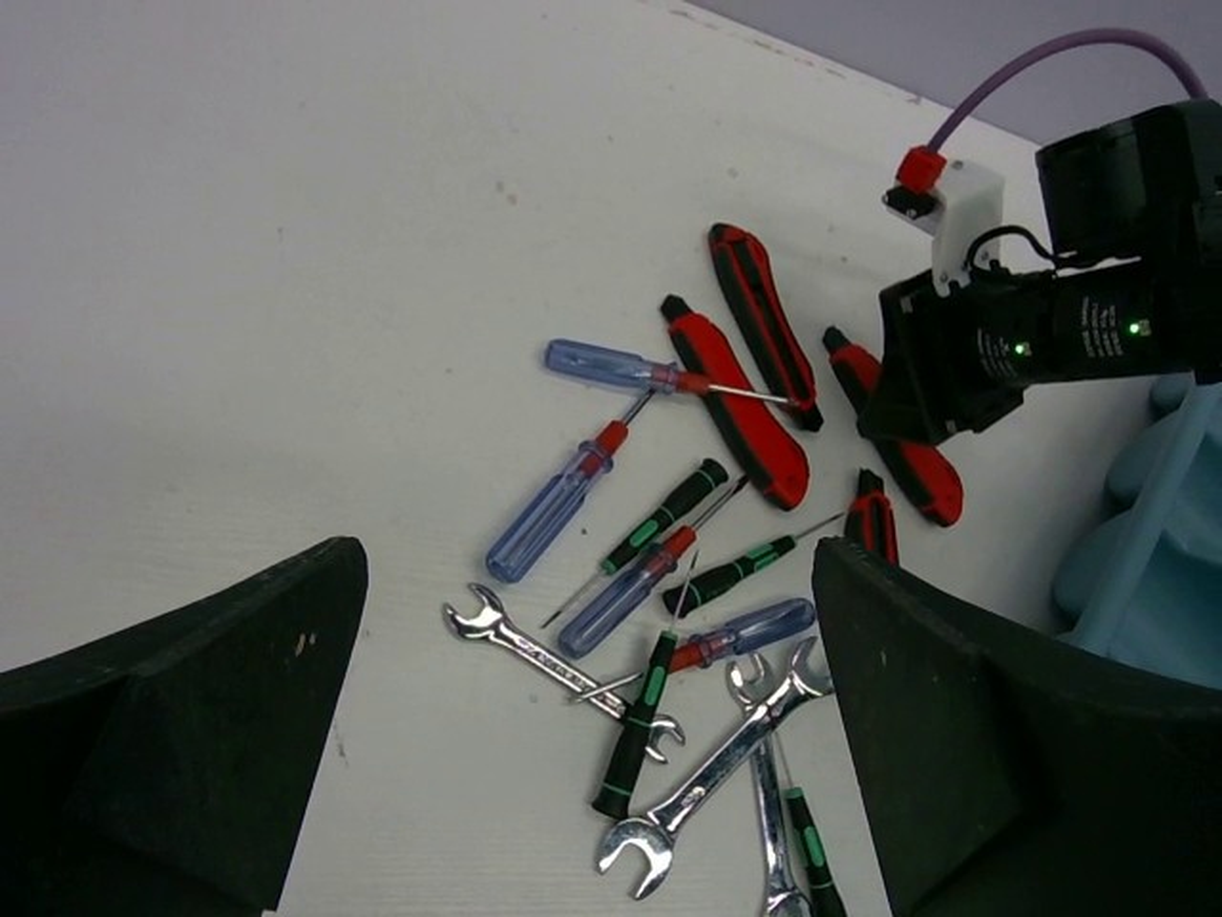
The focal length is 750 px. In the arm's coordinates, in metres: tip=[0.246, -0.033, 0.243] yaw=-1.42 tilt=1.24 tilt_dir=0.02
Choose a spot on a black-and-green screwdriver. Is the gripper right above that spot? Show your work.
Black-and-green screwdriver: at (711, 476)
Where the gripper would land: (434, 658)
Gap right in the image ≈ 0.155 m
Gap up in the image ≈ 0.110 m
Image right, in the arm's axes = (cos(yaw), sin(yaw)) = (cos(-1.42), sin(-1.42)) = (0.150, -0.989)
Image up, in the arm's axes = (-sin(yaw), cos(yaw)) = (0.989, 0.150)
Move = gap right · image right + gap up · image up = 0.155 · (0.150, -0.989) + 0.110 · (0.989, 0.150) = (0.132, -0.137) m
New position = tip + move = (0.246, -0.033) + (0.132, -0.137) = (0.378, -0.170) m
Distance to move = √(0.132² + (-0.137)²) = 0.190 m
Lined up (within 0.02 m)? 0.190 ≥ 0.02, so no
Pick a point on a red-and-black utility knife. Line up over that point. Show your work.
Red-and-black utility knife: at (739, 256)
Where the gripper would land: (434, 658)
Gap right in the image ≈ 0.184 m
Gap up in the image ≈ 0.269 m
Image right, in the arm's axes = (cos(yaw), sin(yaw)) = (cos(-1.42), sin(-1.42)) = (0.150, -0.989)
Image up, in the arm's axes = (-sin(yaw), cos(yaw)) = (0.989, 0.150)
Move = gap right · image right + gap up · image up = 0.184 · (0.150, -0.989) + 0.269 · (0.989, 0.150) = (0.294, -0.142) m
New position = tip + move = (0.246, -0.033) + (0.294, -0.142) = (0.540, -0.175) m
Distance to move = √(0.294² + (-0.142)²) = 0.326 m
Lined up before moving (within 0.02 m)? 0.326 ≥ 0.02, so no
